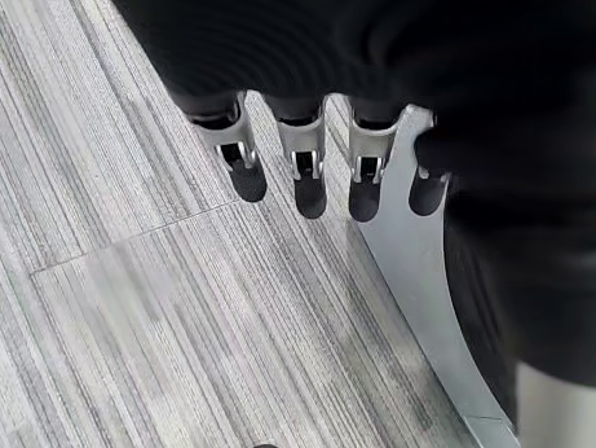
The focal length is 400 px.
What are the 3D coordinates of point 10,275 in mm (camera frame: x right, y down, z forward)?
(-372, 70, 572)

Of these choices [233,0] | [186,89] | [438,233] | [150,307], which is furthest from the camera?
[150,307]

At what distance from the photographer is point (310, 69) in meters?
0.078

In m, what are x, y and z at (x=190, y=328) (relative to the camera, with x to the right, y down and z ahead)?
(-0.149, 0.147, 0.572)

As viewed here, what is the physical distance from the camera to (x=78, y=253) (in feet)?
1.940

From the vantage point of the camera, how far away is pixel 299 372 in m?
0.566

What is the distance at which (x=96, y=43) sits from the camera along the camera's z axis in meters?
0.704

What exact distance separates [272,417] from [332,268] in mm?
235

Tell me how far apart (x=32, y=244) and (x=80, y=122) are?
19.1 cm

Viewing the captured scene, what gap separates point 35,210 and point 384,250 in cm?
49.0

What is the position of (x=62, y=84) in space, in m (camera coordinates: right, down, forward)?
(-0.342, -0.200, 0.673)

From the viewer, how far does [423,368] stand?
594 millimetres

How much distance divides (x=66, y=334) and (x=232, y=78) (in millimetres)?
576

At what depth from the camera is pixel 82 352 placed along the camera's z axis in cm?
54.8

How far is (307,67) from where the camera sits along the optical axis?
0.078 m

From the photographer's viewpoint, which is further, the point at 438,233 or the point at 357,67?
the point at 438,233

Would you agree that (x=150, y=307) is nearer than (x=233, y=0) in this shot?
No

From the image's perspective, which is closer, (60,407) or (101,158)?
(60,407)

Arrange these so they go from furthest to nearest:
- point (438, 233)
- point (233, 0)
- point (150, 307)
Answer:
1. point (150, 307)
2. point (438, 233)
3. point (233, 0)

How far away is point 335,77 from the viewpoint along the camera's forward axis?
0.255 ft

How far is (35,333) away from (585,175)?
643mm

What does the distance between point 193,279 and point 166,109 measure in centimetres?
27.4

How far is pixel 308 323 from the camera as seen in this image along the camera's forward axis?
592mm
